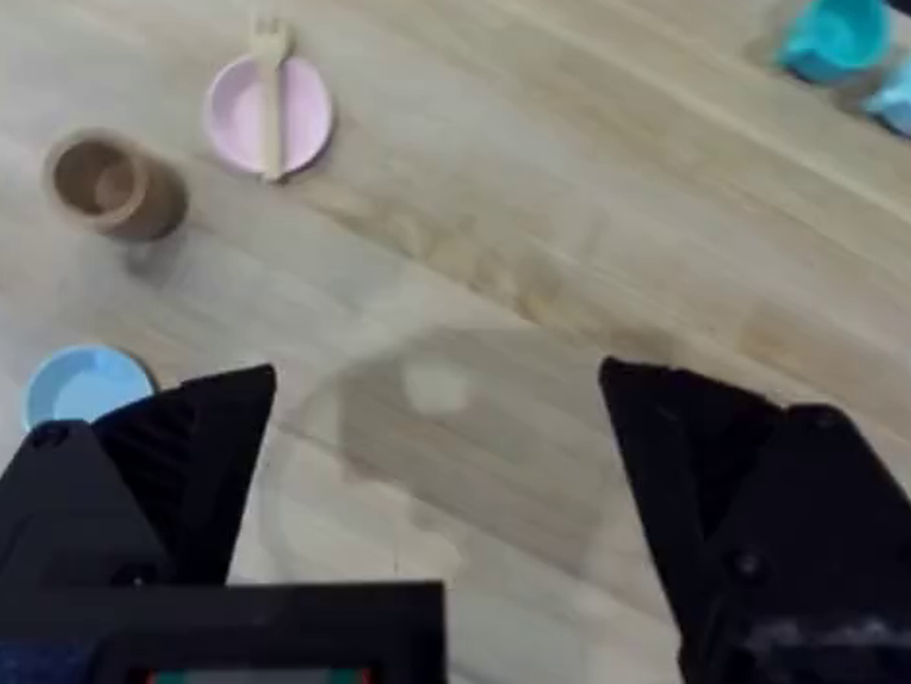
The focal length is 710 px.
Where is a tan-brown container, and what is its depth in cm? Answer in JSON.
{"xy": [95, 171], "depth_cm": 42.7}
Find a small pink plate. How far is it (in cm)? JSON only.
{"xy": [233, 103], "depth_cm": 45.8}
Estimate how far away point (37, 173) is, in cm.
45.2
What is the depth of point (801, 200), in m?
0.489
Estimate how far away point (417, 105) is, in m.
0.472
